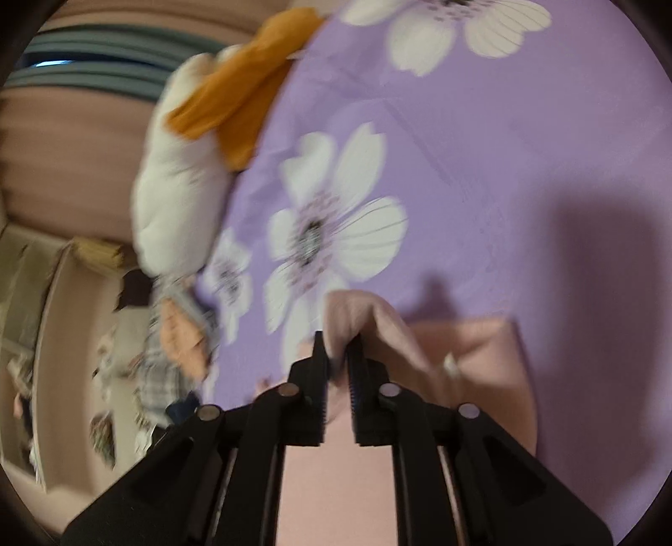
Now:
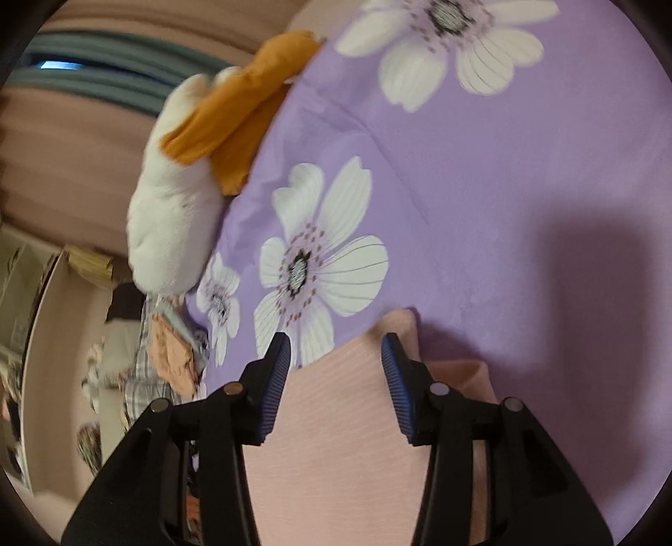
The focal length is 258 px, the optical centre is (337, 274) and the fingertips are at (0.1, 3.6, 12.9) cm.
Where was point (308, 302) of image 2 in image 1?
[321, 270]
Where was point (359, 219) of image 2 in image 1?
[373, 181]
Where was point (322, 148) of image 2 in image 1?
[331, 116]
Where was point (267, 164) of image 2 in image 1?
[274, 136]
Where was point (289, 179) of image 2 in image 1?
[298, 149]
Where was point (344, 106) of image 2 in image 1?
[352, 74]
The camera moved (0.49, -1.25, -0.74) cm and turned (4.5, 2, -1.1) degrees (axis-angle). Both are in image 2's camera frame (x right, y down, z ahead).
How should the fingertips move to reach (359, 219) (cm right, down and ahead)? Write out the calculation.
Match in image 1: (373, 181)
Lens distortion: too large to triangulate
Depth by eye ≈ 21.5 cm
Right of the camera = (x - centre x) × depth / focal length = (359 - 337) × 21.5 / 258 = 1.8 cm
Down from the camera = (y - centre y) × depth / focal length = (219 - 274) × 21.5 / 258 = -4.6 cm
From the fingertips = (right, down, depth) - fingertips = (1.8, -4.6, 21.5) - (0.1, 3.6, 12.9) = (1.7, -8.2, 8.6) cm
If I closed now, would that point be between the fingertips? no
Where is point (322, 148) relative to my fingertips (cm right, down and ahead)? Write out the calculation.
Match in image 1: (331, 116)
Lens distortion: too large to triangulate
Depth by eye ≈ 26.8 cm
Right of the camera ≈ -1.7 cm
Down from the camera ≈ -14.3 cm
From the fingertips = (right, down, depth) - fingertips = (-1.7, -14.3, 26.8) - (0.1, 3.6, 12.9) = (-1.8, -17.9, 13.9) cm
If I closed now, would that point be between the fingertips? no
